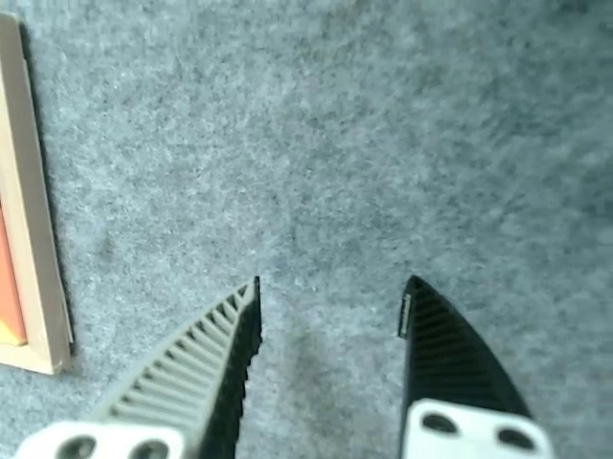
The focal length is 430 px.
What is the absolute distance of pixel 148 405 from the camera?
0.085 m

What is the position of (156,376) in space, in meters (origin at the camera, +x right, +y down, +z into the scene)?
(-0.031, 0.031, 0.092)

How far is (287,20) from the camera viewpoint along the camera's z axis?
15.2cm

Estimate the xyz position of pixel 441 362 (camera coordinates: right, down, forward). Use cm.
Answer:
(2.9, 2.8, 9.3)

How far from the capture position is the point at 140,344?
0.206 meters

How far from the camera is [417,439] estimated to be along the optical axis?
71mm

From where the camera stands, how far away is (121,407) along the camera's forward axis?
0.278 feet

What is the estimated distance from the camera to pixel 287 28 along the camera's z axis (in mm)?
153

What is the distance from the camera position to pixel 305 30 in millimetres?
152

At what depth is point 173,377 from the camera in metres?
0.092

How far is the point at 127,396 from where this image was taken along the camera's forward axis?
0.087 meters

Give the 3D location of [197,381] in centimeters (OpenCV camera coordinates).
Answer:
(-2.2, 3.1, 9.1)
